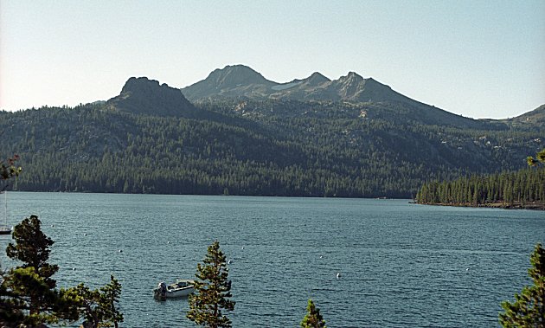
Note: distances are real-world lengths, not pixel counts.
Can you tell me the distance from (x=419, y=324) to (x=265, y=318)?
20779 millimetres

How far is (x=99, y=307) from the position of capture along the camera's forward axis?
172ft

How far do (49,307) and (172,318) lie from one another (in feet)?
176

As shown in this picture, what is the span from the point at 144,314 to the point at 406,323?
119ft

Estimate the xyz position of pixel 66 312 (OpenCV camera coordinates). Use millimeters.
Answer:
(-10104, 7287, 27656)

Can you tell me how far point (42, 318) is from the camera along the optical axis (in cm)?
2783

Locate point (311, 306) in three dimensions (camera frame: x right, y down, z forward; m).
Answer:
(2.56, 9.28, 36.72)

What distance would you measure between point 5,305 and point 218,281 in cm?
3587

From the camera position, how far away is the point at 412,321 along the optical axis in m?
77.3

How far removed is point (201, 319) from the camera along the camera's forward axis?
2344 inches

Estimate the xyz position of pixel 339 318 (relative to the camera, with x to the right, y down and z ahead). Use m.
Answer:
(9.28, 21.32, 78.19)

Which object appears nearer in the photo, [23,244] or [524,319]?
[524,319]

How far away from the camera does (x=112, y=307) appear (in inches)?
2269

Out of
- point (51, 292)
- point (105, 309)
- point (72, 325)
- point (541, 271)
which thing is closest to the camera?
point (51, 292)

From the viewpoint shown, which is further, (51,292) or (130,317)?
(130,317)

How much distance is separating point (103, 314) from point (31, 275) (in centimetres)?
2789

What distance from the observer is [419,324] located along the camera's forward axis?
249 feet

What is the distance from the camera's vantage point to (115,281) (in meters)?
58.0

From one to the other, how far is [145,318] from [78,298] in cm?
4939

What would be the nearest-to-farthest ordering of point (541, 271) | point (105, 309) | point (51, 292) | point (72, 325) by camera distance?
point (51, 292), point (541, 271), point (105, 309), point (72, 325)

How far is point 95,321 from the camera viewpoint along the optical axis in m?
44.7

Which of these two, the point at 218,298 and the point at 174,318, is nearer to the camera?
the point at 218,298

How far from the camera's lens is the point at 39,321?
26453mm
